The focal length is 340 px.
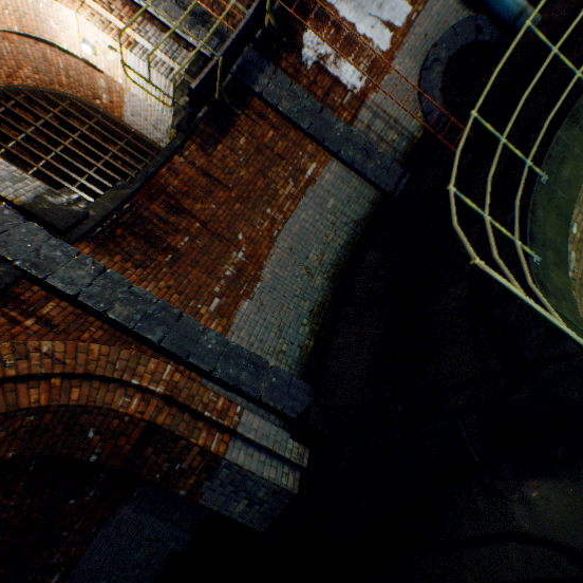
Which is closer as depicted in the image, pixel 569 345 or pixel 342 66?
pixel 569 345

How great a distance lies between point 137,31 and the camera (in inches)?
259

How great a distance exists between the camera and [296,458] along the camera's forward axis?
14.6 ft

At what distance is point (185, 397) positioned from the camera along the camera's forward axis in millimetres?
4203

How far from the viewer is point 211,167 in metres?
6.66

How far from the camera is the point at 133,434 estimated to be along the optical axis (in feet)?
13.0

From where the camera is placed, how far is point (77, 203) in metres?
5.22

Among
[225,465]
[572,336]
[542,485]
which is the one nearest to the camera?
[572,336]

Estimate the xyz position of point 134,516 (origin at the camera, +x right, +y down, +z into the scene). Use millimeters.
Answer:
(-2527, 3639, 5359)

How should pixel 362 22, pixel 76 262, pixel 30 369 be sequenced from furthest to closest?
pixel 362 22 > pixel 76 262 > pixel 30 369

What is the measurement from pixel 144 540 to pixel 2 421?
372cm

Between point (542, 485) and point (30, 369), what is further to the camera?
point (30, 369)

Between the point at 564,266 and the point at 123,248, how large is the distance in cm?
599

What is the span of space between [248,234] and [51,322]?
138 inches

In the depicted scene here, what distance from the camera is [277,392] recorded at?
4.92 meters

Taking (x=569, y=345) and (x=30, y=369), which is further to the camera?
(x=30, y=369)

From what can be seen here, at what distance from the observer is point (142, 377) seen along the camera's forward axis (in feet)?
13.3

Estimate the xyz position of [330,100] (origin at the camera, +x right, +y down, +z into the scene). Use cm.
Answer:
(84, -413, 749)

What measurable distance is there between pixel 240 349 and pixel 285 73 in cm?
594

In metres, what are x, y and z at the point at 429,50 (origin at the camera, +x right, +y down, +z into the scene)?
(2.98, -5.20, 7.45)

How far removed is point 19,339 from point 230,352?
8.00 ft

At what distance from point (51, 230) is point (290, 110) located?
5.00 metres

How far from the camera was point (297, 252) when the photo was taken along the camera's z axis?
6816 mm
